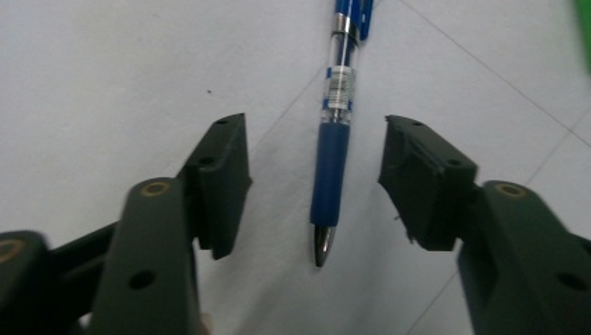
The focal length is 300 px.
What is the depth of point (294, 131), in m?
0.122
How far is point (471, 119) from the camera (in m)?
0.119
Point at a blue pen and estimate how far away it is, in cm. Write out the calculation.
Location: (333, 152)
Opposite edges: (319, 129), (348, 133)
Size in the image = √((348 - 319)² + (133 - 129)²) = 29 px
Actual size ≈ 1.1 cm
Depth = focal length × actual size / size in the image = 300 × 1.1 / 29 = 11.4 cm
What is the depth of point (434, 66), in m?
0.120
